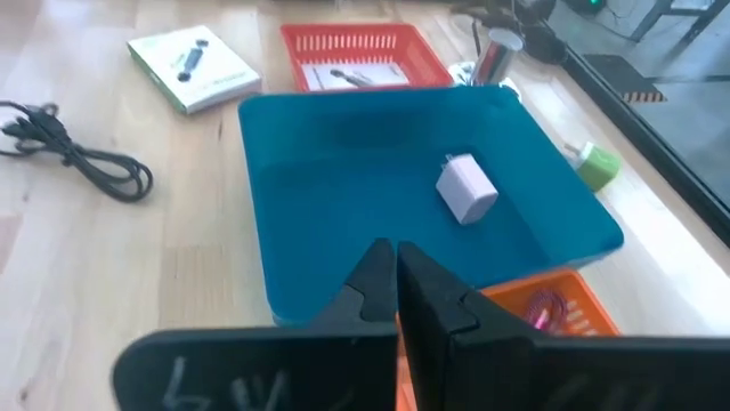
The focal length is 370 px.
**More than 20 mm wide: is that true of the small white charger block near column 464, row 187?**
Yes

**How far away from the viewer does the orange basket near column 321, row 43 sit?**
402 mm

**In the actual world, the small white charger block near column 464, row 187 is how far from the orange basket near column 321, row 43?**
227 mm

